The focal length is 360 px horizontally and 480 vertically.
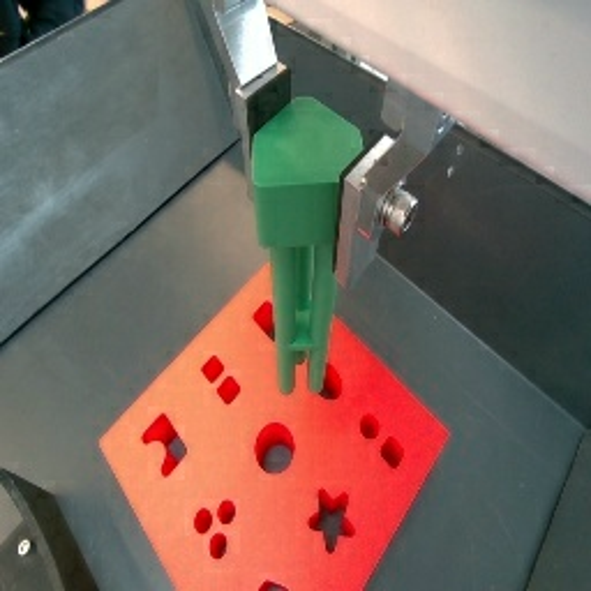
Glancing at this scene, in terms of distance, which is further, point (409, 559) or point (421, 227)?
point (421, 227)

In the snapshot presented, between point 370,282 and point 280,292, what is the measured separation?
30.7 centimetres

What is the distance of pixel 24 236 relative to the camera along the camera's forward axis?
1.440ft

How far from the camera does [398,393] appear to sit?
34.1 centimetres

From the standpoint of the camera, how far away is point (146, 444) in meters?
0.339

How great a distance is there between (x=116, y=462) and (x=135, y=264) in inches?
8.79

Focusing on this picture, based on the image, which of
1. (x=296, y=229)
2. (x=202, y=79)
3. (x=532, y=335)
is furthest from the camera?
(x=202, y=79)

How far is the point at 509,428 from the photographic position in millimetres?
373

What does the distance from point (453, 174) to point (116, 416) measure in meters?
0.394

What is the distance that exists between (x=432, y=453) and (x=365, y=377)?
0.077m

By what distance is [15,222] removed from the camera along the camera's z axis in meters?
0.432

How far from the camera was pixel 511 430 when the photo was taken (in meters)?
0.372

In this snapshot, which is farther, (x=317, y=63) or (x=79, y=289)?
(x=79, y=289)

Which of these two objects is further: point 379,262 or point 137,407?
point 379,262

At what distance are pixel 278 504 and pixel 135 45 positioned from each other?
48.0cm

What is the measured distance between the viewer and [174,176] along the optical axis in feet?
1.760

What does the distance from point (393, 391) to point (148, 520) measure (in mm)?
234

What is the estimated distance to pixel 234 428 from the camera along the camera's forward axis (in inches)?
13.11

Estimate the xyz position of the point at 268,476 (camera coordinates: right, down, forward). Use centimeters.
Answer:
(-1.7, 11.9, 31.4)

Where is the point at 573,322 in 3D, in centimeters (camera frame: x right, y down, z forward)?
(25.7, 1.8, 32.1)

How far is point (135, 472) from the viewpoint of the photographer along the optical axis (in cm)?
31.9

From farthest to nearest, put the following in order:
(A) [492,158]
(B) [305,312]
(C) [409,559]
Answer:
(C) [409,559], (A) [492,158], (B) [305,312]

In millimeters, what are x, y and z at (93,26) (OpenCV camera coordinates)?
(-250, -258, 456)
